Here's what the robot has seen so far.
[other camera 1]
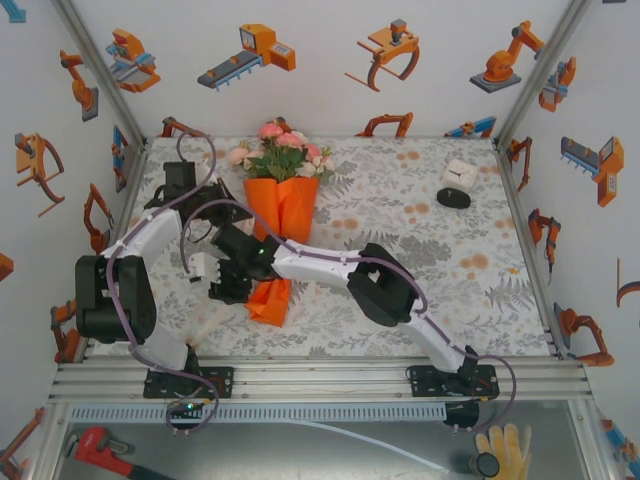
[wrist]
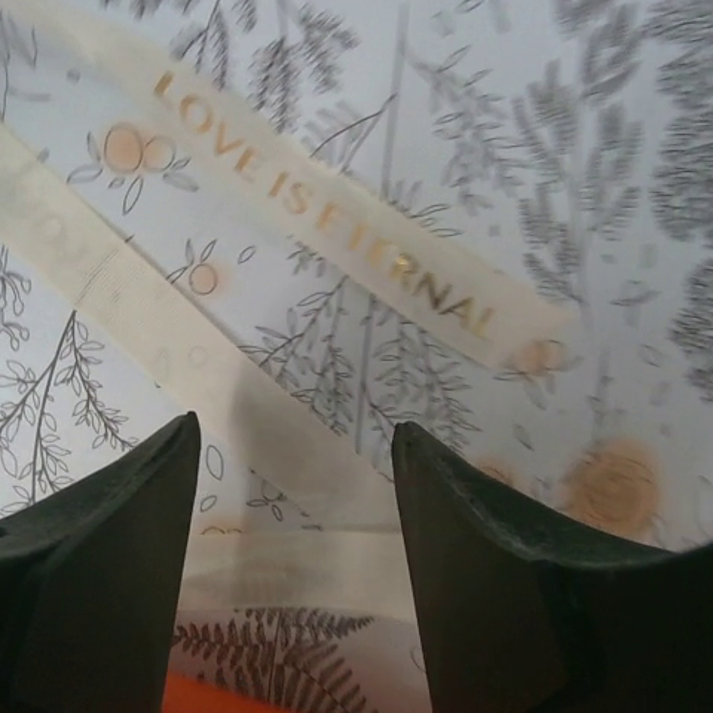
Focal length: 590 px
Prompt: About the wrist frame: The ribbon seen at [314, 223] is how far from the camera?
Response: 0.17 m

